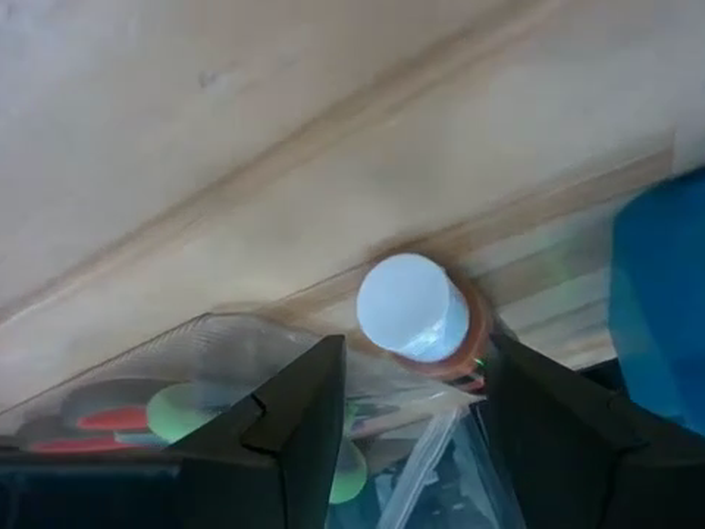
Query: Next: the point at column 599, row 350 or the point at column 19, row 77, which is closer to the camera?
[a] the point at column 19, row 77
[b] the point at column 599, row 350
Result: [a]
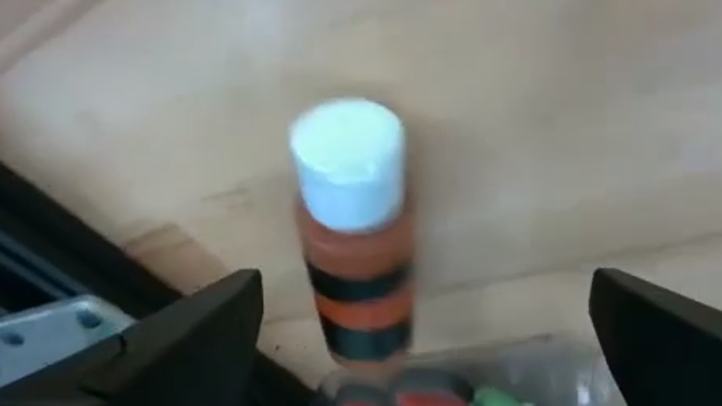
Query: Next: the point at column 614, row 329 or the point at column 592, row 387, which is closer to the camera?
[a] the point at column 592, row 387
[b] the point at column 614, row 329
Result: [b]
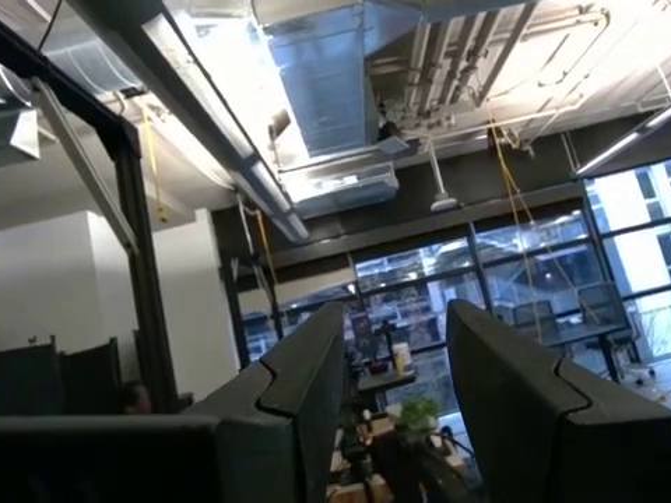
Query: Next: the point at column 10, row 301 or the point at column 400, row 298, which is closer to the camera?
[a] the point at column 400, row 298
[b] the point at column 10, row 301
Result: [b]
